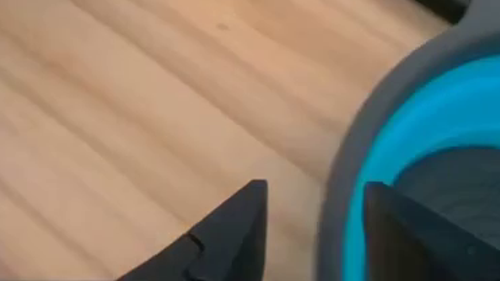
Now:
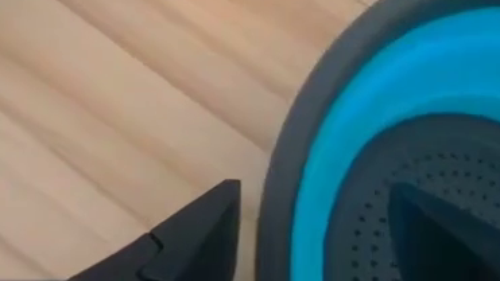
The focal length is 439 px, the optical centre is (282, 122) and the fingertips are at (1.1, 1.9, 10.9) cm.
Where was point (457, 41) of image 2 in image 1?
[487, 84]
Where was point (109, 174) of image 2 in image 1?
[174, 194]
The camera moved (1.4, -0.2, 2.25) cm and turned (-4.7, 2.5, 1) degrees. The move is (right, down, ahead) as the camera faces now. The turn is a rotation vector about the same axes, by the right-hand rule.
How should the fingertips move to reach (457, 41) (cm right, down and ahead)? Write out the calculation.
Match in image 1: (487, 84)
Lens distortion: small
With the camera's turn undone = (487, 84) rotated by (4.7, -2.5, -1) degrees = (465, 45)
Parallax in x = 465 - 457 = 8 px, too small to triangulate
Estimated depth ≈ 15.6 cm
Right of the camera = (x - centre x) * depth / focal length = (457 - 282) * 15.6 / 439 = 6.2 cm
Down from the camera = (y - centre y) * depth / focal length = (41 - 122) * 15.6 / 439 = -2.9 cm
From the fingertips = (right, down, depth) - fingertips = (6.2, -2.9, 15.6) - (1.1, 1.9, 10.9) = (5.1, -4.8, 4.7) cm
Between the fingers? no
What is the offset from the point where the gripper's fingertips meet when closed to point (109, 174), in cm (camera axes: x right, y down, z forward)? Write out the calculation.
Match in image 1: (174, 194)
Lens distortion: small
With the camera's turn undone = (174, 194) rotated by (4.7, -2.5, -1) degrees = (156, 160)
Parallax in x = 156 - 109 = 47 px
Pixels from centre = 156 - 282 = -126 px
Depth = (focal length * move right - pixels from centre * move ahead) / parallax = (439 * 1.4 - (-126) * 2.25) / 47 = (614.6 - (-283.5)) / 47 = 898.1 / 47 = 19.1 cm
Right of the camera = (x - centre x) * depth / focal length = (109 - 282) * 19.1 / 439 = -7.5 cm
Down from the camera = (y - centre y) * depth / focal length = (174 - 122) * 19.1 / 439 = 2.3 cm
From the fingertips = (right, down, depth) - fingertips = (-7.5, 2.3, 19.1) - (1.1, 1.9, 10.9) = (-8.6, 0.4, 8.2) cm
Between the fingers? no
